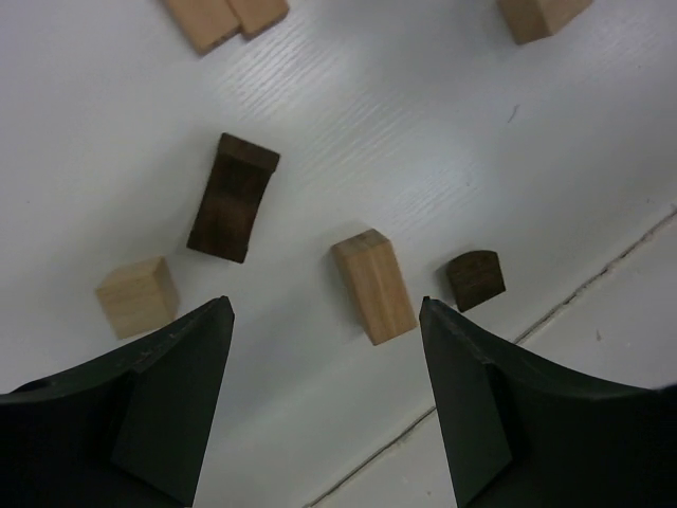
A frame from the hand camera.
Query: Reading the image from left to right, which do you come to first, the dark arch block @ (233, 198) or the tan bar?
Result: The dark arch block.
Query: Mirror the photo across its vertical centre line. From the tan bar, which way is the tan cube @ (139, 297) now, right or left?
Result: Right.
